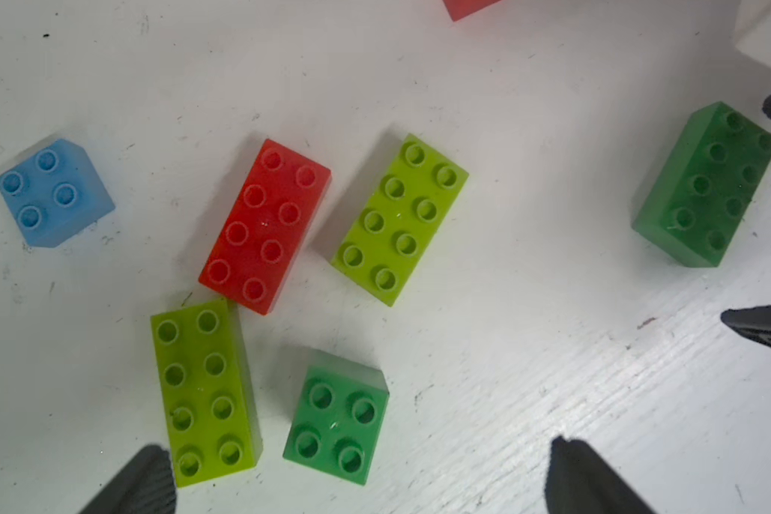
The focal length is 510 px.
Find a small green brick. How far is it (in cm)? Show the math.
Location: (333, 438)
Opposite edges: (298, 406), (380, 429)
Apparent size = √((380 − 298)² + (429 − 406)²) = 85 px
Actual size ≈ 3.1 cm
Depth = focal length × actual size / apparent size = 510 × 3.1 / 85 = 18.6 cm
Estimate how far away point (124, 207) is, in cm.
23.0
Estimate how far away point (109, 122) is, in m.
0.236
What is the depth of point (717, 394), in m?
0.228
